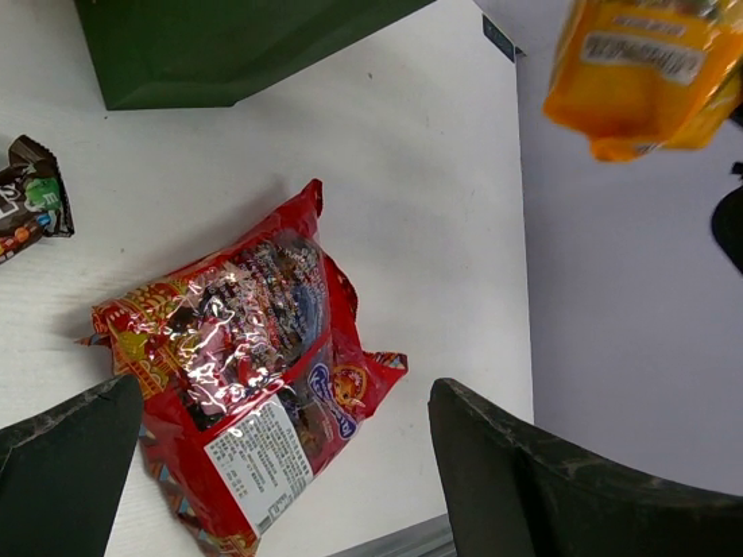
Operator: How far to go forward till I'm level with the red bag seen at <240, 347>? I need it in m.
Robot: About 0.128 metres, forward only.
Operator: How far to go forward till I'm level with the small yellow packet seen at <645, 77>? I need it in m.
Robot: About 0.159 metres, forward only.
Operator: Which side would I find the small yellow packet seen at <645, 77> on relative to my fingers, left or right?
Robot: I'd say right.
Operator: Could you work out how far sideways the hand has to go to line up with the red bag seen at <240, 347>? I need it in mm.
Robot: Looks like 35 millimetres to the left.
